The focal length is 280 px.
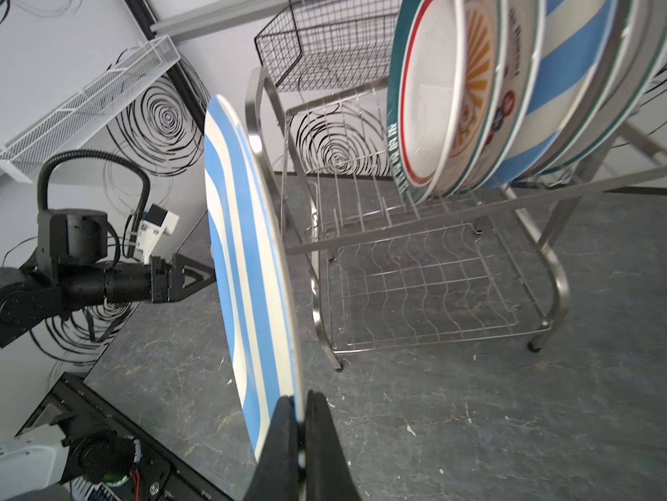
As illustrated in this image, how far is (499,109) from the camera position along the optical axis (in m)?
0.22

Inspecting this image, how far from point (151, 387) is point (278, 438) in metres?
0.65

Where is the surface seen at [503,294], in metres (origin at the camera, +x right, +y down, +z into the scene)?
(0.294, 0.072, 0.535)

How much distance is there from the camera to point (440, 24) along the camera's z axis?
8.87 inches

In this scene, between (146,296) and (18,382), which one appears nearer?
(146,296)

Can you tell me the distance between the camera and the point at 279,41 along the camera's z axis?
584mm

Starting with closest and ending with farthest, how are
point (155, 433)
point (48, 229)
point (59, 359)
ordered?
1. point (48, 229)
2. point (155, 433)
3. point (59, 359)

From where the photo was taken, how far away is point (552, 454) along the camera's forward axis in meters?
0.40

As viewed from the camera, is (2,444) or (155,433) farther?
(155,433)

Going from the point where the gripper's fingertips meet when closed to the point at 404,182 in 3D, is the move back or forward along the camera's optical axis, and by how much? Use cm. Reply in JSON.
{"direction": "forward", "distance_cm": 20.9}

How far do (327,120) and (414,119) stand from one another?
0.53 meters

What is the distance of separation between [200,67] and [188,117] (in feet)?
0.47

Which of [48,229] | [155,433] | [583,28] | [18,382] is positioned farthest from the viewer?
[18,382]

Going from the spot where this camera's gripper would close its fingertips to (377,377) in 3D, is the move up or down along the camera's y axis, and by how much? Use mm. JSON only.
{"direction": "down", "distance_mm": 152}

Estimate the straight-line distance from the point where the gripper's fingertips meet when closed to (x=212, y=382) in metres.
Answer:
0.53

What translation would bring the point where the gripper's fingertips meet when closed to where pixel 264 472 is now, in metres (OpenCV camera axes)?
(-0.002, -0.004, -0.033)

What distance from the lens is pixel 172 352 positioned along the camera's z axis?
0.59 m

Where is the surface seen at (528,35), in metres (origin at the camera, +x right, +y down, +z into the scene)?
(0.124, -0.130, 0.197)

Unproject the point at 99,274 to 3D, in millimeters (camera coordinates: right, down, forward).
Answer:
(-326, 31, 350)

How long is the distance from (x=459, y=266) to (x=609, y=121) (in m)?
0.38

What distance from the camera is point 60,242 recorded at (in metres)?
0.31

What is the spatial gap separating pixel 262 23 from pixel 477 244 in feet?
2.11

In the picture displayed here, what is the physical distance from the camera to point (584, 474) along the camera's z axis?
1.273 feet

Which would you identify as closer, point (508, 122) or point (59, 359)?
point (508, 122)

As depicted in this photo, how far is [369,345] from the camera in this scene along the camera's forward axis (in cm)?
52.4

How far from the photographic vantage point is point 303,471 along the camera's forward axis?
7.7 centimetres

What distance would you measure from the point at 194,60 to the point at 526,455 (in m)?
1.05
